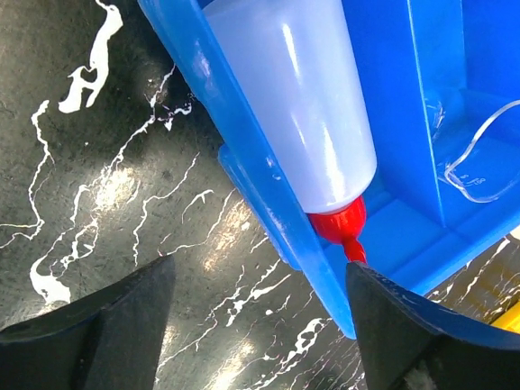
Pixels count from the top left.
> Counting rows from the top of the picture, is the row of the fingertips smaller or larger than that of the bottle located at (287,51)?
larger
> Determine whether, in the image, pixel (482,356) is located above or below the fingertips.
below
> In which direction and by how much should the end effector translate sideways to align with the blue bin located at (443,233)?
4.4 inches right
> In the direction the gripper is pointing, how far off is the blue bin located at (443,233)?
2.1 inches
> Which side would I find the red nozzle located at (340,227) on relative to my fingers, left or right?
right
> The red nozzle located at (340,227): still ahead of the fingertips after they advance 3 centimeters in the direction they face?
yep
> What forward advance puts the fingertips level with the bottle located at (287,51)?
2.1 inches
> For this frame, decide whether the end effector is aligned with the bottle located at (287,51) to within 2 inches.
nope
